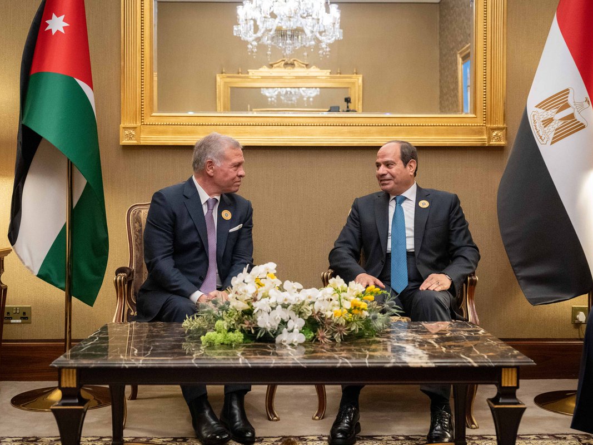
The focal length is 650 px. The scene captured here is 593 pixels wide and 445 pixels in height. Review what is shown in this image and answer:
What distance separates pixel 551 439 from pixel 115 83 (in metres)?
3.12

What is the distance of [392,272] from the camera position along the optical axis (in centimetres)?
342

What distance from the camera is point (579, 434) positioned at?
2.99 m

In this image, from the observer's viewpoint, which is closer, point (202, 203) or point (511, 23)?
point (202, 203)

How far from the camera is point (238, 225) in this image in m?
3.41

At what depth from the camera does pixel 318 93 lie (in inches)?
162

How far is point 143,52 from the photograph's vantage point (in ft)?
13.1

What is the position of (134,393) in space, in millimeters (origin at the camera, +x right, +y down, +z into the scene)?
(-900, 948, 3592)

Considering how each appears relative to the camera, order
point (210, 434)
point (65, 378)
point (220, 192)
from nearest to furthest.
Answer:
point (65, 378) → point (210, 434) → point (220, 192)

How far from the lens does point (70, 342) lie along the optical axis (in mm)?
3474

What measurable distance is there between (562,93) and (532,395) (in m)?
1.69

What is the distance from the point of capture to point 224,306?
2.28 metres

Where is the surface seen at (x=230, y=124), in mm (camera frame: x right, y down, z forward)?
(-408, -608, 4027)

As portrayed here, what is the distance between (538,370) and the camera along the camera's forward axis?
4.08 meters

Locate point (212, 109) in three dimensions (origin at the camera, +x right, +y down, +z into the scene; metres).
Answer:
(-0.53, -0.71, 4.08)

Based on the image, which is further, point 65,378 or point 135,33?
point 135,33

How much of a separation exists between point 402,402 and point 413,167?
1.29m

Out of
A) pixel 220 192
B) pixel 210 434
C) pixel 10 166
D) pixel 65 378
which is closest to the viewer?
pixel 65 378

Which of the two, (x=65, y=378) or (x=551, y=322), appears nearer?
(x=65, y=378)

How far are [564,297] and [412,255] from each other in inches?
32.0

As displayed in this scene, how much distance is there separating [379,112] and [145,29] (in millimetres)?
1537

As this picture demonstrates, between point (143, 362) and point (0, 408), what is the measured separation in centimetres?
190

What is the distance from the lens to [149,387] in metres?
3.91
